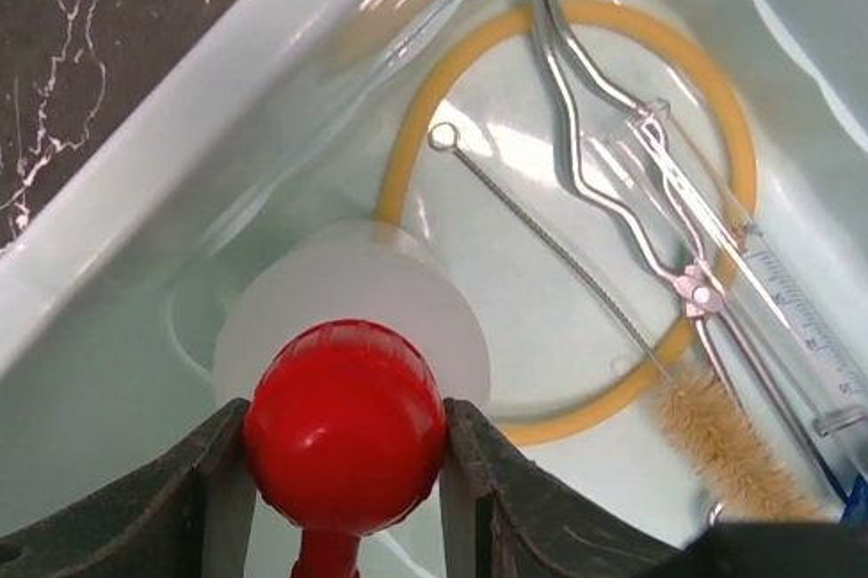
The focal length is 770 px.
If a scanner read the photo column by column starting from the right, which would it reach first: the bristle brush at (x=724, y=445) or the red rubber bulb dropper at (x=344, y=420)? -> The bristle brush.
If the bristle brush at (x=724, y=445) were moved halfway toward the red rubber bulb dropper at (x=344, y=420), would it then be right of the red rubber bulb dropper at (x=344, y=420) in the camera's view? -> Yes.
